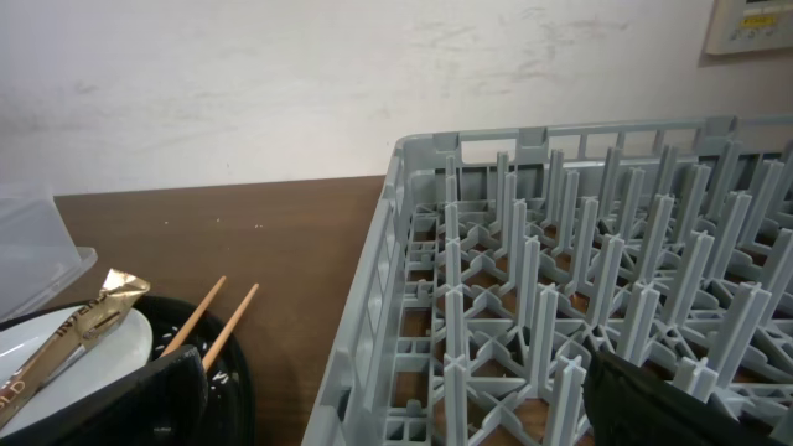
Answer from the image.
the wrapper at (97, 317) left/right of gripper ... left
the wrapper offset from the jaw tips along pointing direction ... 20.3 cm
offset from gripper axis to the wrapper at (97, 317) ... left: 25.5 cm, then down: 14.6 cm
